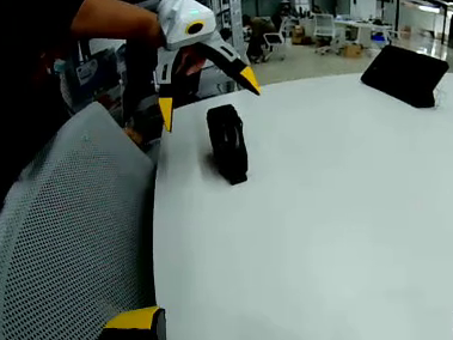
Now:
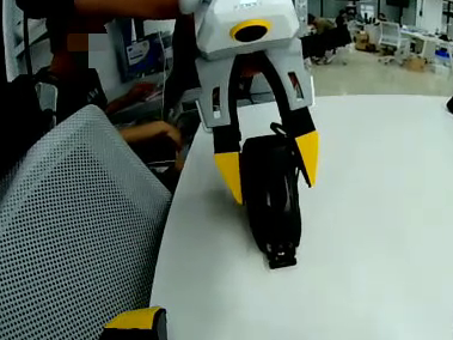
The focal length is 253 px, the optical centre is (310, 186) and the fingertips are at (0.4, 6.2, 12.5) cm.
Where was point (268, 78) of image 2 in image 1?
[213, 59]
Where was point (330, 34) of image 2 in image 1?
[266, 32]
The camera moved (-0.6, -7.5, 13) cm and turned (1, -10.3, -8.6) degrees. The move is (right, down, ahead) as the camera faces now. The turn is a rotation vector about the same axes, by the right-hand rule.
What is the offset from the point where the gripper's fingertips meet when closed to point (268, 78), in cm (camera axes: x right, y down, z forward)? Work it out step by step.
In image 1: (213, 59)
Lens distortion: too large to triangulate
Depth ≈ 20.9 cm
Right of the camera ≈ -3.8 cm
Down from the camera ≈ -9.6 cm
Offset = (right, down, depth) - fingertips = (-3.8, -9.6, 20.9) - (0.4, 6.2, 12.5) = (-4.2, -15.8, 8.4) cm
Would closing now pinch that exact spot? no
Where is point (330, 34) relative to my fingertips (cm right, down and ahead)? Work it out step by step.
In image 1: (266, 32)
Lens distortion: too large to triangulate
Depth ≈ 21.6 cm
Right of the camera ≈ 1.9 cm
Down from the camera ≈ -14.9 cm
Offset = (right, down, depth) - fingertips = (1.9, -14.9, 21.6) - (0.4, 6.2, 12.5) = (1.5, -21.1, 9.1) cm
Would closing now pinch that exact spot? no
